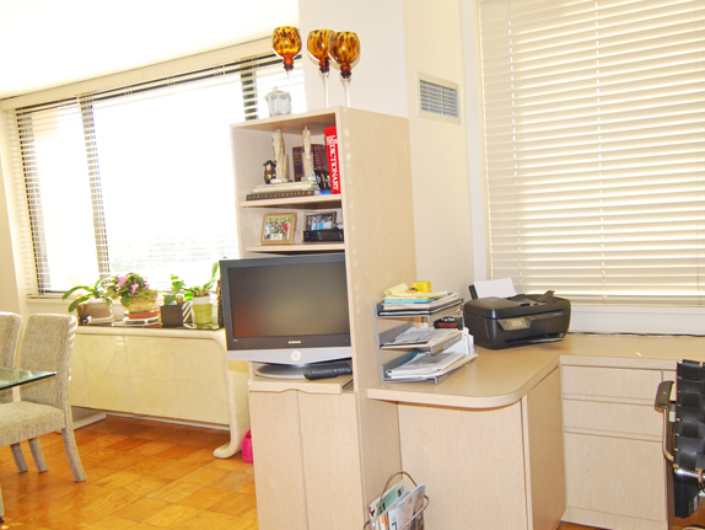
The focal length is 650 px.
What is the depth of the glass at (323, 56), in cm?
267.5
